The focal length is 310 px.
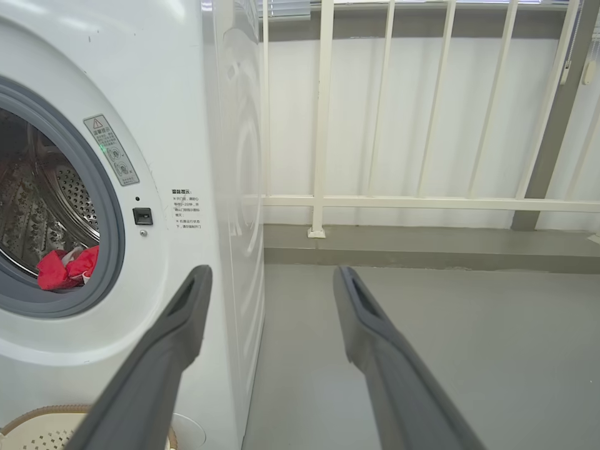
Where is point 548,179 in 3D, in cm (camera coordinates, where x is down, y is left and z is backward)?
(-17.2, -95.7, -128.9)

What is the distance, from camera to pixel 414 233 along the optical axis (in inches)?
55.08

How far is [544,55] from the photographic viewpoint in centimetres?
117.2

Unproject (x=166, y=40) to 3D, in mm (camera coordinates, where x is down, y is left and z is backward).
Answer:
(-170, 123, -282)

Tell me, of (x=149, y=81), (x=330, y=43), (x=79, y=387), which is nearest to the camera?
(x=149, y=81)

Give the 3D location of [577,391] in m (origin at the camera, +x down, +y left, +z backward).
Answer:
(0.374, -0.625, -0.703)

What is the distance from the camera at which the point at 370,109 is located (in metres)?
1.27

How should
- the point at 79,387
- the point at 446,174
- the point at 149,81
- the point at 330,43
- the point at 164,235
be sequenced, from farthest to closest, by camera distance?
the point at 446,174 > the point at 330,43 > the point at 79,387 > the point at 164,235 > the point at 149,81

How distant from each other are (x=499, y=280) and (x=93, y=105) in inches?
51.96

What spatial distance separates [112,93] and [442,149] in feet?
4.10

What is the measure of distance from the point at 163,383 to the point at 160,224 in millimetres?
329

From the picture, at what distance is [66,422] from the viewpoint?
0.44 m

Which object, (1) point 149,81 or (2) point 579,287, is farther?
(2) point 579,287

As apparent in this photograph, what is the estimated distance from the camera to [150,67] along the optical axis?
11.35 inches

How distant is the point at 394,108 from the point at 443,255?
1.959 feet

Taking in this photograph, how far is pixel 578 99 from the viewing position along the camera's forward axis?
3.932ft

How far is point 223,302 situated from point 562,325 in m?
1.04

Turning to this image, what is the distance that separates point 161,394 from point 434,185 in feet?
4.63

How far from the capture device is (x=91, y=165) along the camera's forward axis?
33.4 centimetres

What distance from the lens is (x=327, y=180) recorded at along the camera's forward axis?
4.462 feet

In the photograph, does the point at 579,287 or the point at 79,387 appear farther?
the point at 579,287

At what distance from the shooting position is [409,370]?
0.226 feet

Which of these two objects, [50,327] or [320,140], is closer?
[50,327]
